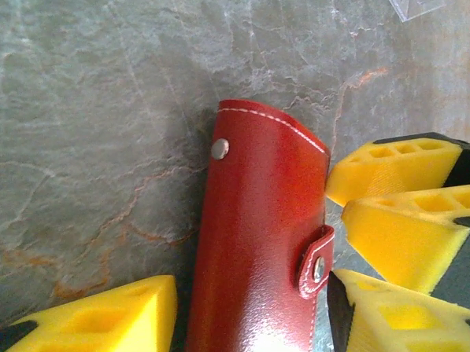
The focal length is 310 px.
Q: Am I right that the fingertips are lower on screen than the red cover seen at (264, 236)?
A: Yes.
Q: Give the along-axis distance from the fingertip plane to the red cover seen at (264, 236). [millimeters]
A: That'd be 8 millimeters.
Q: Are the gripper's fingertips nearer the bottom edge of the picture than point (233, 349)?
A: No.
